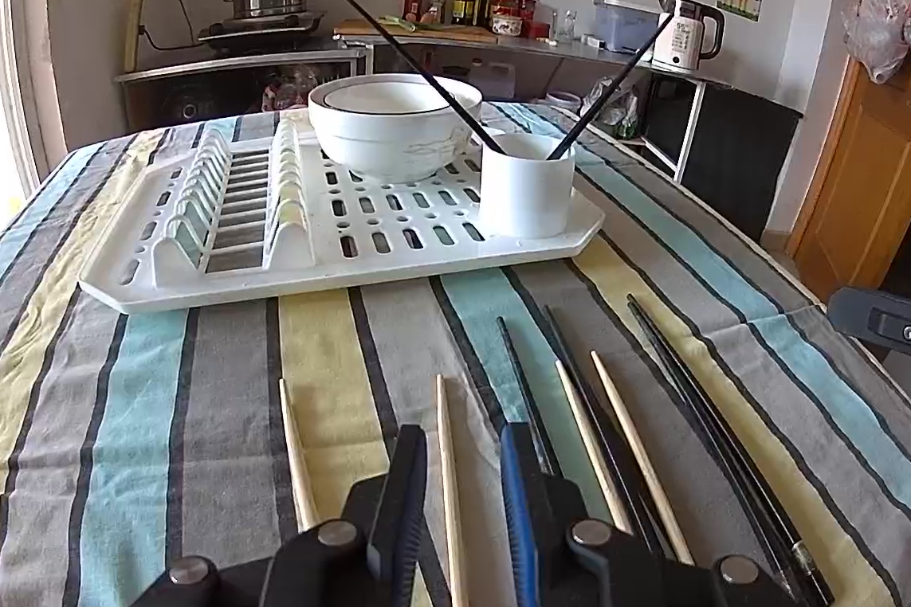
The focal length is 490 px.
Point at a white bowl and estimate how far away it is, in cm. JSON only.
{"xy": [381, 125], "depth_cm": 35.2}
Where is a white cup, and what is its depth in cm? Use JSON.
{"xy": [528, 189], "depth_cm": 32.6}
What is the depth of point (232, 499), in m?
0.18
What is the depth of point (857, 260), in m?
1.30
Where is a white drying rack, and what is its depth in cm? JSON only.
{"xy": [221, 222], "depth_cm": 35.2}
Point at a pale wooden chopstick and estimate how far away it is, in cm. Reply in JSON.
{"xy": [306, 510], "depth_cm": 18.1}
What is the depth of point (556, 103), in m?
1.57
